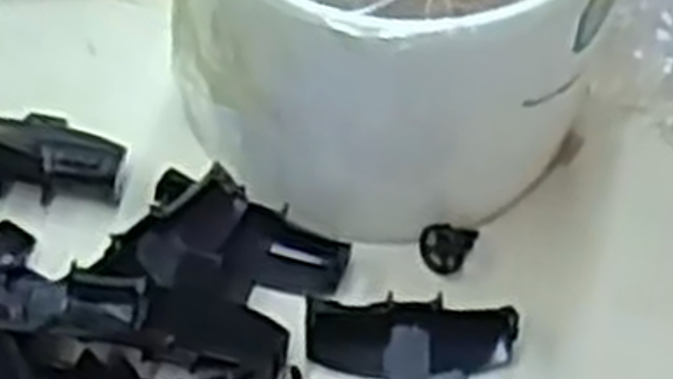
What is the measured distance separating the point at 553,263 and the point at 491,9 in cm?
7.7

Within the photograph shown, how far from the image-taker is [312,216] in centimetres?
28.8

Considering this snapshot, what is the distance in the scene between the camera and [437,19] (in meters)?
0.234

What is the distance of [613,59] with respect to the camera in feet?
1.028

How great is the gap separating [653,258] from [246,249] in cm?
8.7

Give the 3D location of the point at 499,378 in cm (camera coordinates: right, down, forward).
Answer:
(3.2, 3.8, 27.8)

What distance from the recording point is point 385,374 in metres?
0.277

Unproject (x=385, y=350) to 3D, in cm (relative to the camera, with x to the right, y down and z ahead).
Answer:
(1.0, 3.2, 28.0)

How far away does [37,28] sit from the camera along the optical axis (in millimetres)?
317

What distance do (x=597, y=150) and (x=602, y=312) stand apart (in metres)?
0.038

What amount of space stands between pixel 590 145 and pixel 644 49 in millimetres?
26

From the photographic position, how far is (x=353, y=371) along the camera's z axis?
27.8cm

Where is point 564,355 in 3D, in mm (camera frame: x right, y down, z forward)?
(46, 34, 282)

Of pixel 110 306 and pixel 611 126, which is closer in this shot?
pixel 110 306

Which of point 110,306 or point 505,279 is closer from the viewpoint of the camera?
point 110,306

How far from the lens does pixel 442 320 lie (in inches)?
11.01

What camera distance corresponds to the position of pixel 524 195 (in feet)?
0.988

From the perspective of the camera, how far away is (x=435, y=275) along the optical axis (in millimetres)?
289

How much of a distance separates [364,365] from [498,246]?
0.040 m

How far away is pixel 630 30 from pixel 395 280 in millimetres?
80
